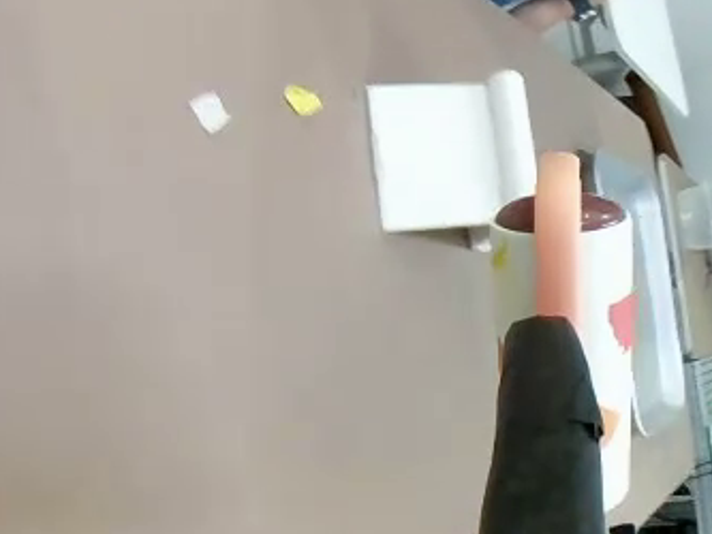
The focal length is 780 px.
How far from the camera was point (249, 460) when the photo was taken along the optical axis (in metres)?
0.385

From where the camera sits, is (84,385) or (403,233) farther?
(403,233)

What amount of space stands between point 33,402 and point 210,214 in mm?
142

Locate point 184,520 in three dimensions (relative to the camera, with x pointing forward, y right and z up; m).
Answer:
(0.344, -0.082, -0.115)

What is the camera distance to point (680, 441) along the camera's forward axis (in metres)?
1.109

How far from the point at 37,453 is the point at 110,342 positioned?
6.1cm

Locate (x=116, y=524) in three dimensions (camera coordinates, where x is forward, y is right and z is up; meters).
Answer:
(0.313, -0.106, -0.108)

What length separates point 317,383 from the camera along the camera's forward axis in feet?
1.451

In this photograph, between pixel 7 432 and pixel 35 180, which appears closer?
pixel 7 432

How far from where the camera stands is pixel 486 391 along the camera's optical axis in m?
0.607

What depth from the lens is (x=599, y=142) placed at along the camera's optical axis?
1.000 metres

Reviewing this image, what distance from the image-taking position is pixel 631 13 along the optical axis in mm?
1382

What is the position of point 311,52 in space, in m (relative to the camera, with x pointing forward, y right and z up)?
(0.491, -0.032, 0.139)

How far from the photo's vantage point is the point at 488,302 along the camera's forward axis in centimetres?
63.5

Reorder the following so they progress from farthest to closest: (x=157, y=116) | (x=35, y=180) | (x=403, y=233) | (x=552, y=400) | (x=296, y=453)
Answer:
(x=403, y=233) → (x=296, y=453) → (x=157, y=116) → (x=35, y=180) → (x=552, y=400)

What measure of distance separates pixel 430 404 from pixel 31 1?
0.367m

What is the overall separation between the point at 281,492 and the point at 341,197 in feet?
0.625

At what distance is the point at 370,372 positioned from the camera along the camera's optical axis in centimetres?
48.7

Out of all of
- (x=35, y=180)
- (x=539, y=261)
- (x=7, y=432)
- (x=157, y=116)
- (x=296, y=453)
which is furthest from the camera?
(x=296, y=453)

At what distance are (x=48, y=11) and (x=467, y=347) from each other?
39.5 centimetres

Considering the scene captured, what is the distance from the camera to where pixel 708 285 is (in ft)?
7.892

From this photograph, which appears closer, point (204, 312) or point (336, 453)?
point (204, 312)

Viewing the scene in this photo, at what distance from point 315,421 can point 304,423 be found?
0.011m
